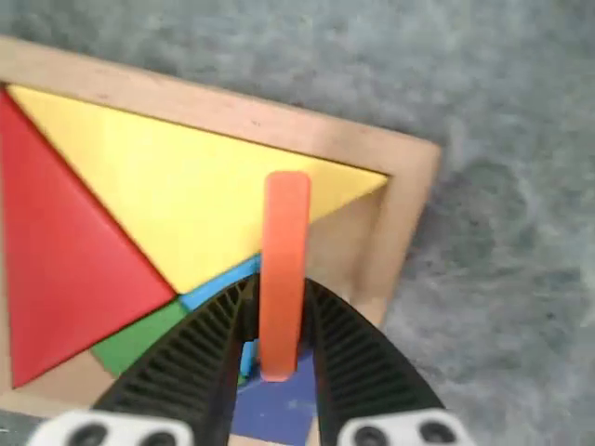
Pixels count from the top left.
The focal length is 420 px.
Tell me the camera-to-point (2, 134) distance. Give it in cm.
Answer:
10.6 cm
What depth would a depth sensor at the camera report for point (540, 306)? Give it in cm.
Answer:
13.1 cm
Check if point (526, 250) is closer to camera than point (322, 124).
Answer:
No
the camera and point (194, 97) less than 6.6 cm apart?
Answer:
No
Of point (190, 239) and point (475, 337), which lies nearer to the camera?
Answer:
Point (190, 239)
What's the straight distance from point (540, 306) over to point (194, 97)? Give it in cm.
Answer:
11.9 cm
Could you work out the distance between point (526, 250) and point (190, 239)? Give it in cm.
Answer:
9.8 cm
